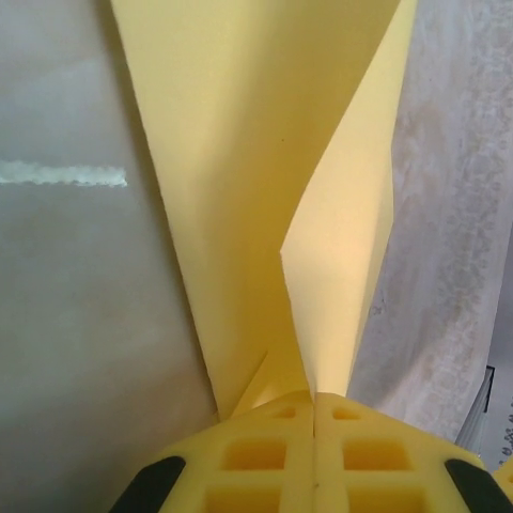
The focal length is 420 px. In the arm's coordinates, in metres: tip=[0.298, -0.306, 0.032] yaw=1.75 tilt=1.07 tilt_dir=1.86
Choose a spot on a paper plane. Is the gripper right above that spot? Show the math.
Paper plane: pixel (254, 160)
Where the gripper would land: (254, 389)
Offset right in the picture: about -0.002 m
Offset up in the picture: about 0.055 m
Picture right, in the arm's axes = (cos(yaw), sin(yaw)) = (cos(1.75), sin(1.75)) = (-0.178, 0.984)
Picture up, in the arm's axes = (-sin(yaw), cos(yaw)) = (-0.984, -0.178)
Move = offset right * picture right + offset up * picture up = -0.002 * (-0.178, 0.984) + 0.055 * (-0.984, -0.178) = (-0.054, -0.012) m
Target = tip + move = (0.298, -0.306) + (-0.054, -0.012) = (0.244, -0.318) m
Length of the move = sqrt((-0.054)^2 + (-0.012)^2) = 0.055 m
Lined up (within 0.02 m)? 0.055 >= 0.02, so no
